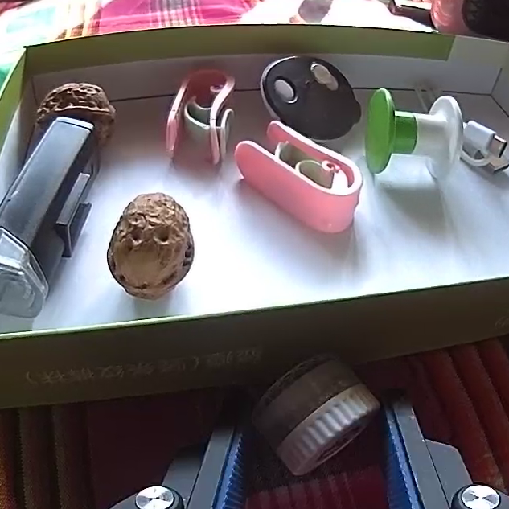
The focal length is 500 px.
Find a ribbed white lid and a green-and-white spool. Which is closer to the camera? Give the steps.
Ribbed white lid: pixel (320, 424), depth ≈ 10.5 cm
Green-and-white spool: pixel (408, 134), depth ≈ 17.7 cm
Comparison: 10.5 < 17.7
Closer to the camera: ribbed white lid
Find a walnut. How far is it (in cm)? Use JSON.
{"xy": [149, 255], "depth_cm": 12.3}
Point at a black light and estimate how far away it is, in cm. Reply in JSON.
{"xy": [38, 214], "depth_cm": 12.3}
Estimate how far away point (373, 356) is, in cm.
13.6
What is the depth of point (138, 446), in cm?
11.8
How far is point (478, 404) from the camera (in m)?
0.140
